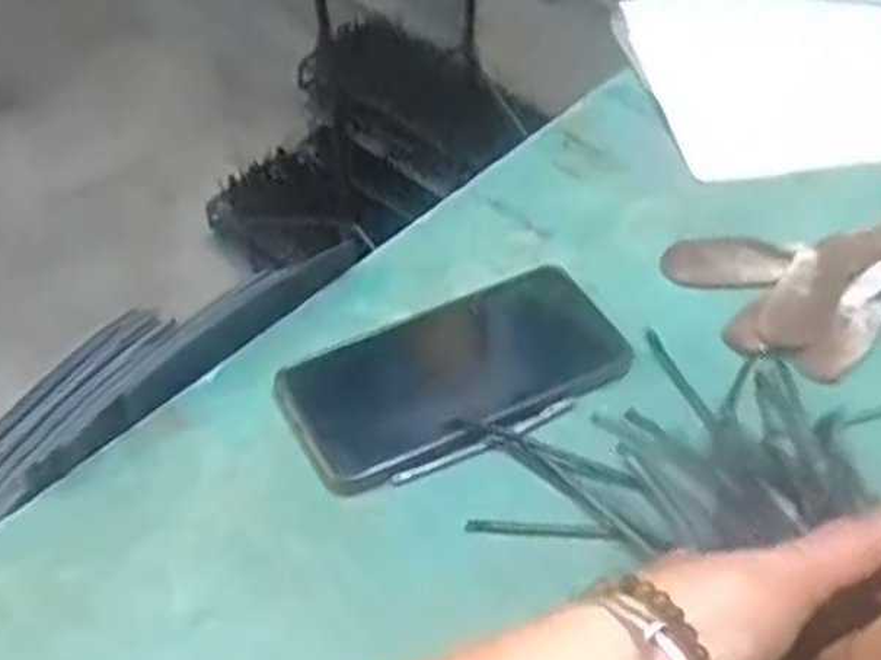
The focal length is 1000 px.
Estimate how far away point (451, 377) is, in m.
0.475
